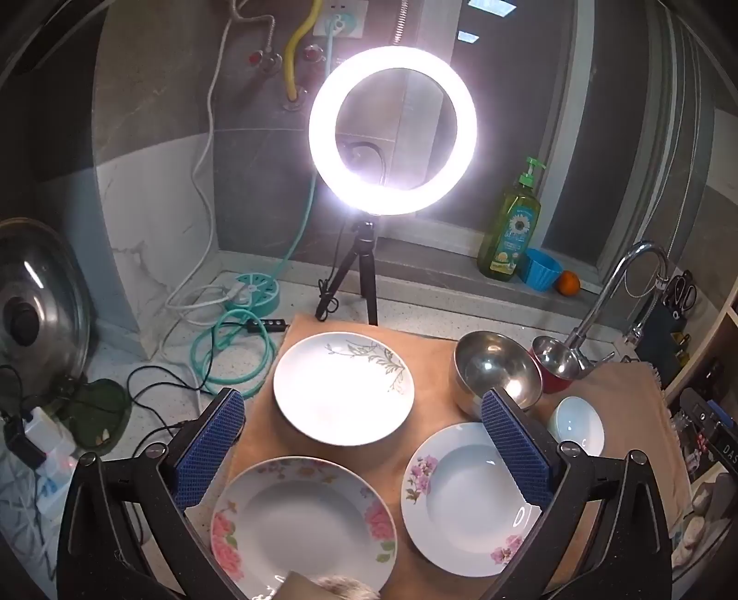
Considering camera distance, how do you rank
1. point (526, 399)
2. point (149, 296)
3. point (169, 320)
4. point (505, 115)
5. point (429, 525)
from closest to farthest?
point (429, 525) < point (526, 399) < point (149, 296) < point (169, 320) < point (505, 115)

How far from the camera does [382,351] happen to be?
0.41m

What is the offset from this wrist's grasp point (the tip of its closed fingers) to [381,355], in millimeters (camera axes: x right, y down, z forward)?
(25, 37, 279)

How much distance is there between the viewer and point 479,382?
380mm

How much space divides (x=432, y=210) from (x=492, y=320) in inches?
11.51

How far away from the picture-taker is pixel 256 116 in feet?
1.35

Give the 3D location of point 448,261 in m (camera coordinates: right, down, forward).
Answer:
(0.192, -0.103, 0.623)

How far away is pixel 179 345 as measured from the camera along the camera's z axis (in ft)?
1.36

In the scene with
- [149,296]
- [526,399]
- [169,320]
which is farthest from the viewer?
[169,320]

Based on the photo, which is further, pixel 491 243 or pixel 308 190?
pixel 491 243

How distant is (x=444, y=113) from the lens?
19.10 inches

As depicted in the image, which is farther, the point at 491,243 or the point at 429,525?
the point at 491,243

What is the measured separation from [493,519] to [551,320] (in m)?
0.53

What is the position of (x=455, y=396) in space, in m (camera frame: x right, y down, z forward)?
(0.122, 0.121, 0.352)

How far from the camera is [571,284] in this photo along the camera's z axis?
22.57 inches

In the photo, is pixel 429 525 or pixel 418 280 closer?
pixel 429 525

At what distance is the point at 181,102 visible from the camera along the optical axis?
12.02 inches

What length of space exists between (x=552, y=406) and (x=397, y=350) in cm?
29.4

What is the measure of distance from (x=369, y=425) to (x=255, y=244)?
1.479ft

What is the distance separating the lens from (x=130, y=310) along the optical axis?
336 mm

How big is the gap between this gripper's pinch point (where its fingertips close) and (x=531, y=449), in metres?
0.08

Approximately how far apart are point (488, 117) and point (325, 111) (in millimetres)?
419

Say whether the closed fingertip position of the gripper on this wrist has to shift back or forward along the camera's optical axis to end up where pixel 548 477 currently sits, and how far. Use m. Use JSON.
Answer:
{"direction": "back", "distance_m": 0.074}

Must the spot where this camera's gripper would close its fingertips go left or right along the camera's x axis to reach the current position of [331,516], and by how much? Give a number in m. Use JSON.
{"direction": "left", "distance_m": 0.033}

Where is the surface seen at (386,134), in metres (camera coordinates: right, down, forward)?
(0.038, -0.294, 0.422)

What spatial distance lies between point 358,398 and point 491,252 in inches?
16.56

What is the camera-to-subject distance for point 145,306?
0.37 meters
